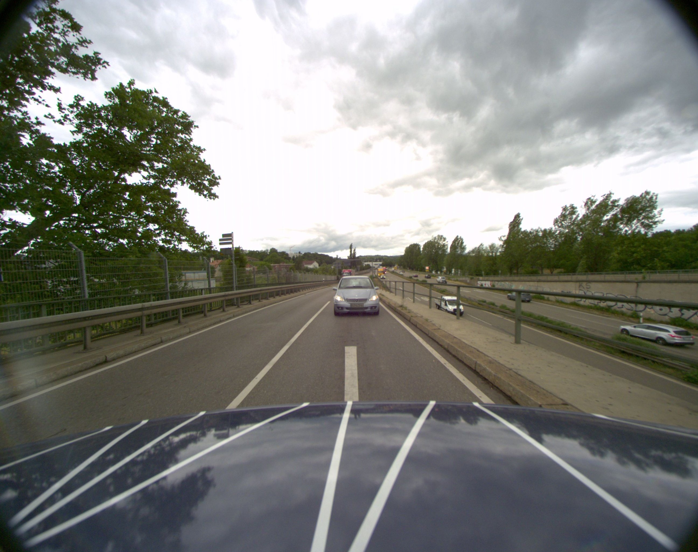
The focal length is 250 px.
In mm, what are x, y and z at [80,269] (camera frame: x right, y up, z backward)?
(-7369, 259, -6690)

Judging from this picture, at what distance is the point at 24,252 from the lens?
6.22 metres

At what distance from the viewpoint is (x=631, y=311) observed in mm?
30042

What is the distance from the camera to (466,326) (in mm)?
6707

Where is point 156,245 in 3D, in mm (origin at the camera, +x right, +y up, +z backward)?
(-7487, 1278, -9480)

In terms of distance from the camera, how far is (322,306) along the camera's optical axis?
45.3 feet

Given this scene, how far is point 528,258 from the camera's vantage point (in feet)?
185

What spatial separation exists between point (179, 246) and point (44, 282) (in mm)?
7593

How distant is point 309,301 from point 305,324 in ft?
27.9

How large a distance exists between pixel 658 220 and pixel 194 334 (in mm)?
75116

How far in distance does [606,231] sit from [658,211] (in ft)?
34.8

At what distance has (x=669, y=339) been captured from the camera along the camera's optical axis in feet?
64.8

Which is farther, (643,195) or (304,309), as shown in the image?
(643,195)

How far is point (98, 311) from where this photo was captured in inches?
228

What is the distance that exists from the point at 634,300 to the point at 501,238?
42368 mm

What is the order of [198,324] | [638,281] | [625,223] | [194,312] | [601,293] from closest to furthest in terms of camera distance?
[198,324]
[194,312]
[638,281]
[601,293]
[625,223]

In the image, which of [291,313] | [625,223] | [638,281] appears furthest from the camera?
[625,223]

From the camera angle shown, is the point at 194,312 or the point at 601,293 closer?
the point at 194,312

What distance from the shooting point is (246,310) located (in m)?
11.4

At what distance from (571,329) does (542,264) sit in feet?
149

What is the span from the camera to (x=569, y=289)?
3920cm

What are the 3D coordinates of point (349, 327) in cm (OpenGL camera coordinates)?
(-4, -160, -799)

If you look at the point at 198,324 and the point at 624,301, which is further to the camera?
the point at 624,301
